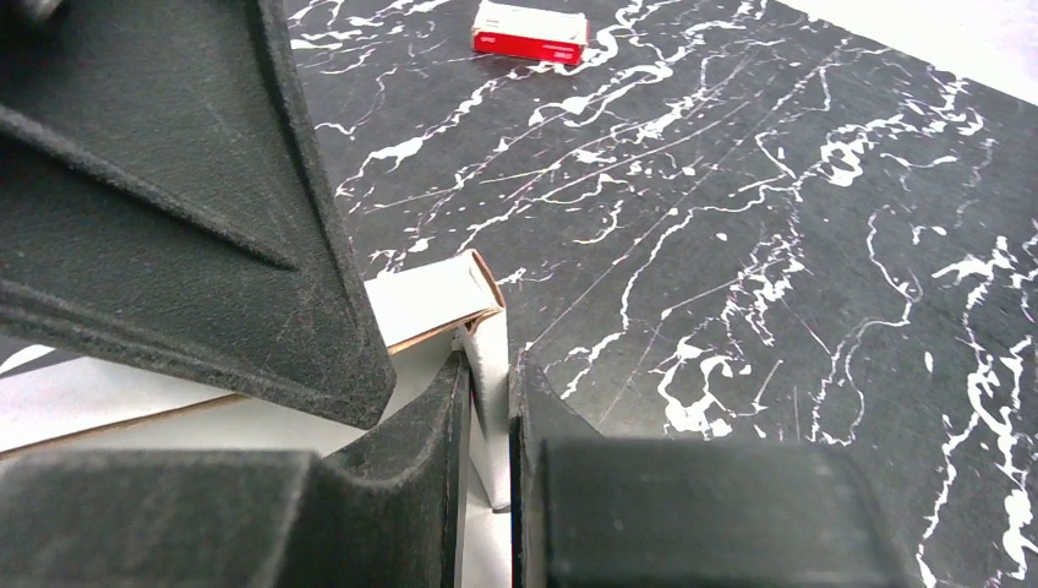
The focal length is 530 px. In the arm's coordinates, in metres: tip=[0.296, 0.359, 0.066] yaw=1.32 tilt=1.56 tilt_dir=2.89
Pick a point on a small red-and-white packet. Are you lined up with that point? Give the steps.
Small red-and-white packet: at (530, 31)
Spot straight below the gripper: (491, 362)
Error right in the image ≈ 0.020 m
Error up in the image ≈ 0.262 m
Image right, in the arm's axes = (cos(yaw), sin(yaw)) = (cos(1.32), sin(1.32)) = (0.248, 0.969)
Image up, in the arm's axes = (-sin(yaw), cos(yaw)) = (-0.969, 0.248)
Move = error right × image right + error up × image up = 0.020 × (0.248, 0.969) + 0.262 × (-0.969, 0.248) = (-0.249, 0.084) m
Target = tip + move = (0.296, 0.359) + (-0.249, 0.084) = (0.047, 0.443) m
Length of the move = √((-0.249)² + 0.084²) = 0.263 m
Lined up (within 0.02 m)? 0.263 ≥ 0.02, so no
